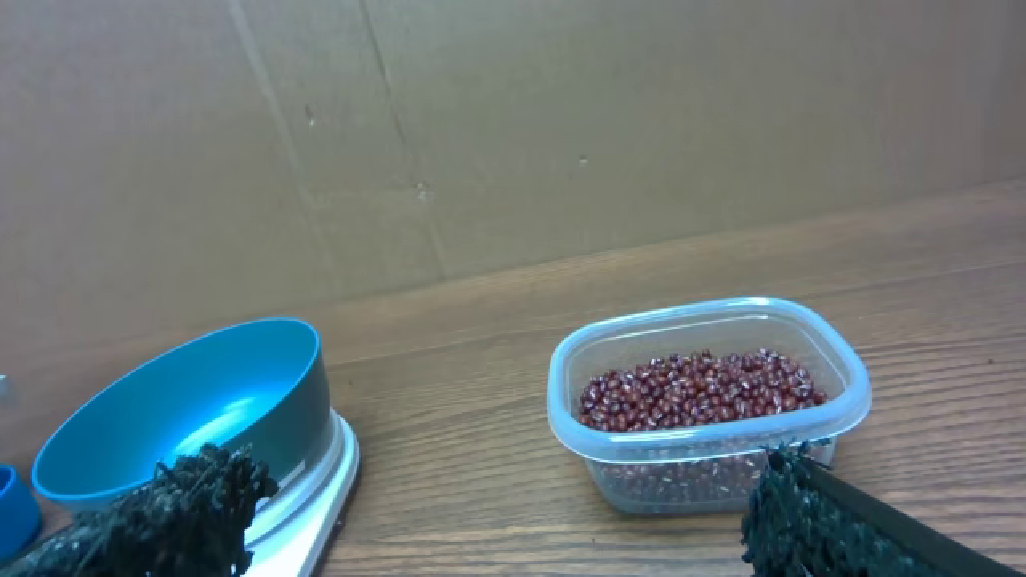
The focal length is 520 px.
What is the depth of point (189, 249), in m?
0.662
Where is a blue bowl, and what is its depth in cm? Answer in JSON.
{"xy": [230, 391], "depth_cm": 40.0}
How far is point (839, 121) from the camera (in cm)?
53.3
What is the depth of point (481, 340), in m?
0.500
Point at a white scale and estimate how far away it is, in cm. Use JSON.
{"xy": [290, 531], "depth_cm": 30.8}
